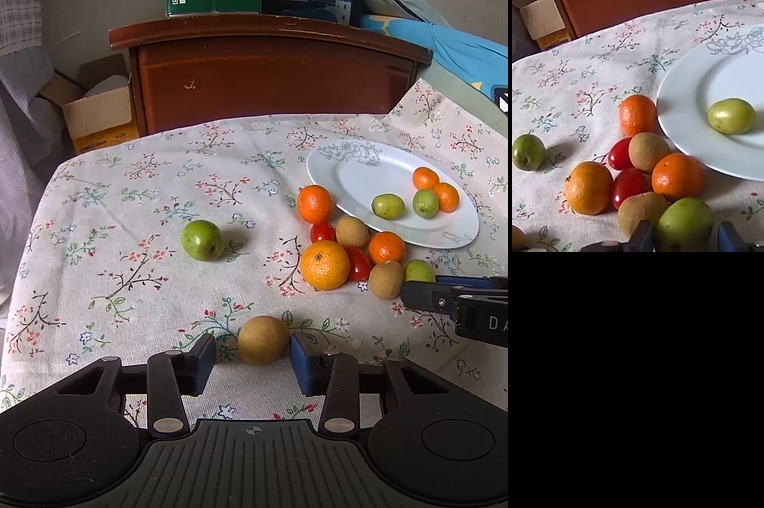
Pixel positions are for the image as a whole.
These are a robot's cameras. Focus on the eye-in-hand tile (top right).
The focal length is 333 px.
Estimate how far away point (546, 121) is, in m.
0.315
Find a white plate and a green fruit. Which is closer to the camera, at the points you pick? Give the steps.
White plate: pixel (759, 159), depth ≈ 19.3 cm
Green fruit: pixel (684, 230), depth ≈ 14.0 cm
Depths: 14.0 < 19.3
Closer: green fruit
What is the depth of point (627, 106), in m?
0.241
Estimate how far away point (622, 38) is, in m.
0.398
